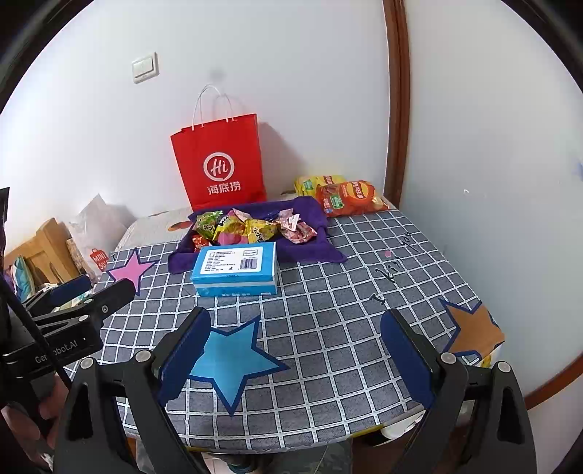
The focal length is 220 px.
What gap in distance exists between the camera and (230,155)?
0.534 meters

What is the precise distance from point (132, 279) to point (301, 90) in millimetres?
712

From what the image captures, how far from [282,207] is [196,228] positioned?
0.788 ft

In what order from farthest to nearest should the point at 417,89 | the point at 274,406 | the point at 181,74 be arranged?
the point at 417,89 → the point at 181,74 → the point at 274,406

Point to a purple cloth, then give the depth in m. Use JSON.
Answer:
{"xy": [309, 251], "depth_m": 0.462}

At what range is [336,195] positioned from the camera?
59.7cm

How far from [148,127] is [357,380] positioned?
32.87 inches

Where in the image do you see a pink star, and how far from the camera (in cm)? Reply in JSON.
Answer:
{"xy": [133, 269], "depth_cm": 47.7}

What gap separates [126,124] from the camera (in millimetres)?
486

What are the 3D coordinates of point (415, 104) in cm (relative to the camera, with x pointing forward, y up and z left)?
(54.9, 46.9, -39.2)

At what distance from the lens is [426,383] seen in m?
0.062

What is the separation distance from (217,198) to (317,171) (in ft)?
1.151

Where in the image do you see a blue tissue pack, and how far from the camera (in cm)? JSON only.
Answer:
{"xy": [235, 269], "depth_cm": 38.5}

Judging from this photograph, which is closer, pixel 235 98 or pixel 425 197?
pixel 235 98

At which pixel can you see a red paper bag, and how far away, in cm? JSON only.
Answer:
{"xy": [220, 164], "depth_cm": 54.5}

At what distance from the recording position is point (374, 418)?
0.224 m

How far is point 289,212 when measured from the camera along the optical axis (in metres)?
0.581

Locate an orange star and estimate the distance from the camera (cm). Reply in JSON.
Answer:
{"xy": [473, 331], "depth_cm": 29.1}

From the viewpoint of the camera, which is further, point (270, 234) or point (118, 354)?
point (270, 234)

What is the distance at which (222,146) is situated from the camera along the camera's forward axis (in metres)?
0.516

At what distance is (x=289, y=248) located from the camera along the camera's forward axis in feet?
1.509

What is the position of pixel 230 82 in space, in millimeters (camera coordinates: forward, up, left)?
(505, 485, 193)
